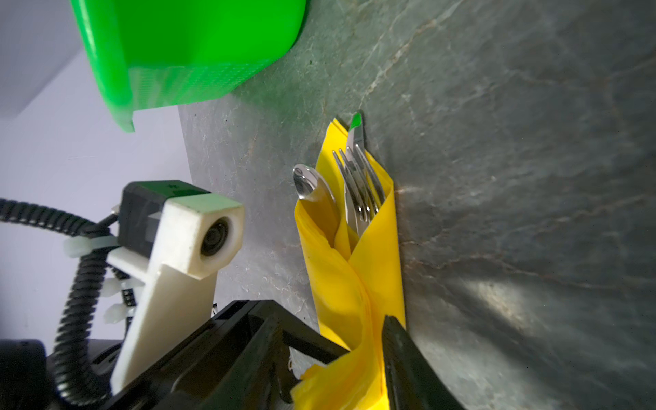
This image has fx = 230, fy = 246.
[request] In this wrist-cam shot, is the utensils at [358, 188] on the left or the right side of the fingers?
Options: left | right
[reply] right
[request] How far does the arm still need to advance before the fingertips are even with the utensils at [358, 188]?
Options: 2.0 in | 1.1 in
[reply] 2.0 in
